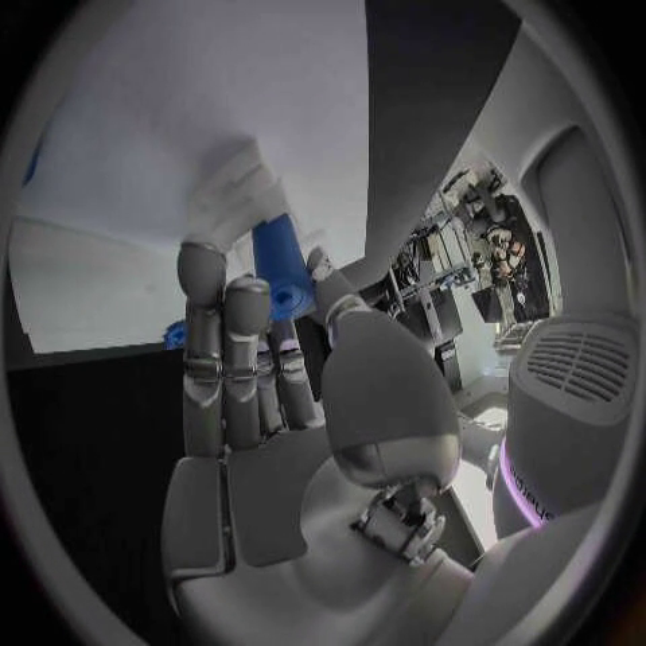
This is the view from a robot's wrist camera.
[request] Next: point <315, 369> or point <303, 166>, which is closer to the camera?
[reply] point <303, 166>
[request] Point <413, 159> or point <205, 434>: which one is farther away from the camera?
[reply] point <413, 159>
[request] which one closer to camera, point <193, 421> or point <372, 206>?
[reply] point <193, 421>
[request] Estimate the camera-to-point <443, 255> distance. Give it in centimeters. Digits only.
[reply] 252.0
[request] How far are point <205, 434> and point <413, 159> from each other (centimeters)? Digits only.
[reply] 21.9
